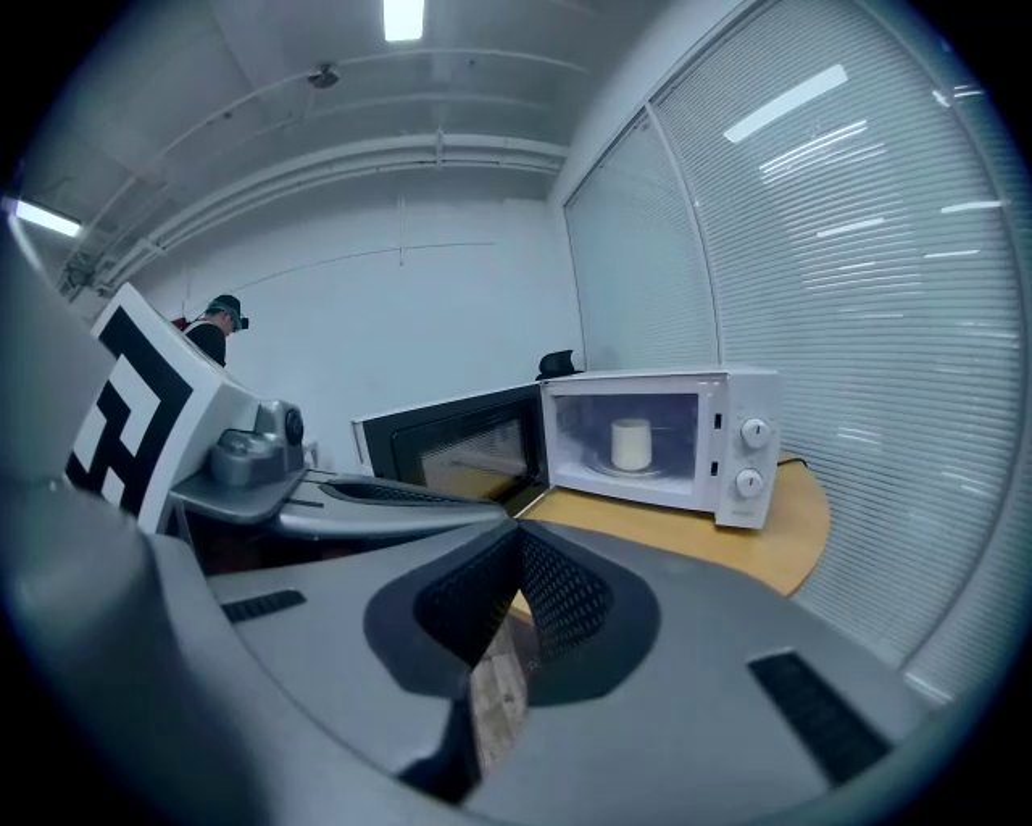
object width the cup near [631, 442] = 3 in
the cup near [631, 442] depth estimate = 19 in
